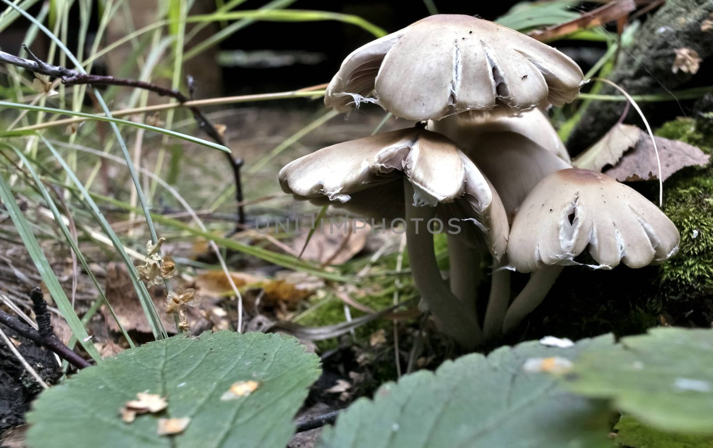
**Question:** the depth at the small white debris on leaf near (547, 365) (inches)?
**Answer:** Maybe 4.2 inches.

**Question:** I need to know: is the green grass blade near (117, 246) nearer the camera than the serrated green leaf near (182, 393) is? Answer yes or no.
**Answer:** No.

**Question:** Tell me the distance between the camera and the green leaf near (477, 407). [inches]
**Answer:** Looks like 4.1 inches.

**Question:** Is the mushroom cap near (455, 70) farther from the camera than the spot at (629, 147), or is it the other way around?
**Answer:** That would be the spot at (629, 147).

